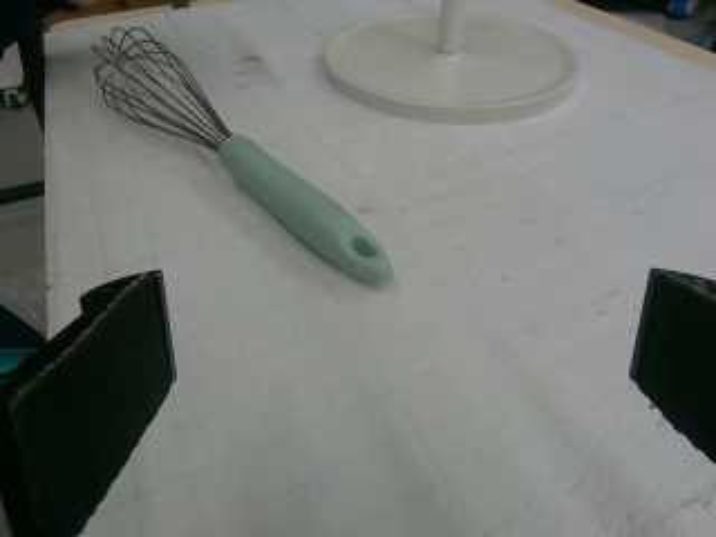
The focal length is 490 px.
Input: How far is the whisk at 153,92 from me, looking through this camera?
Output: 37.9 centimetres, roughly.
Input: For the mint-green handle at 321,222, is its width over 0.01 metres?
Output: yes
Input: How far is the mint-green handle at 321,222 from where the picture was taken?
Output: Approximately 23.2 centimetres.
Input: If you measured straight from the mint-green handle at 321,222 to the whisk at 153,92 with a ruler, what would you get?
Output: My estimate is 23.4 centimetres.
